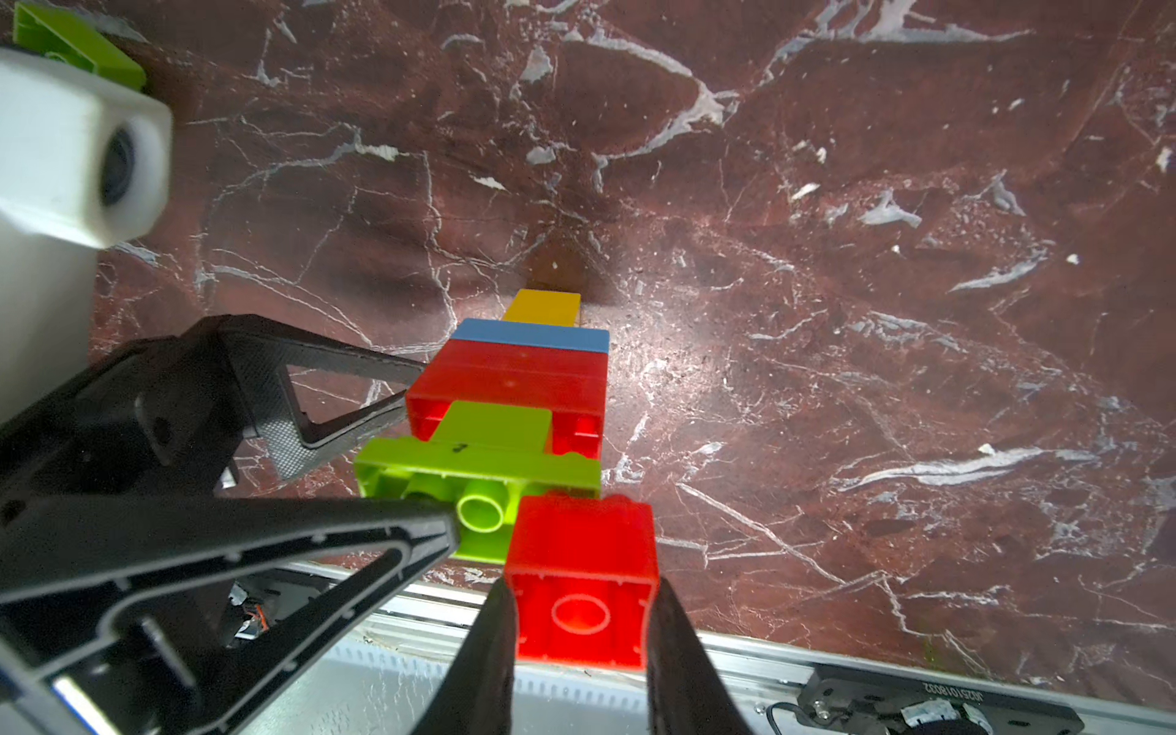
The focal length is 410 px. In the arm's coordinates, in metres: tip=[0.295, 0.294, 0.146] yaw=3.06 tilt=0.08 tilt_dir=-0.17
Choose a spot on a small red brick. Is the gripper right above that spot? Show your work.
Small red brick: pixel (582, 548)
Going straight down, the gripper lands at: (581, 596)
Gap right in the picture ≈ 0.000 m
Gap up in the picture ≈ 0.014 m
Picture right, in the arm's axes = (cos(yaw), sin(yaw)) = (cos(3.06), sin(3.06)) = (-0.997, 0.082)
Picture up, in the arm's axes = (-sin(yaw), cos(yaw)) = (-0.082, -0.997)
Move = gap right × picture right + gap up × picture up = 0.000 × (-0.997, 0.082) + 0.014 × (-0.082, -0.997) = (-0.001, -0.014) m
Goal = tip + move = (0.295, 0.294) + (-0.001, -0.014) = (0.294, 0.280) m
Length of the move = √((-0.001)² + (-0.014)²) = 0.014 m
Lined up (within 0.02 m)? 0.014 < 0.02, so yes
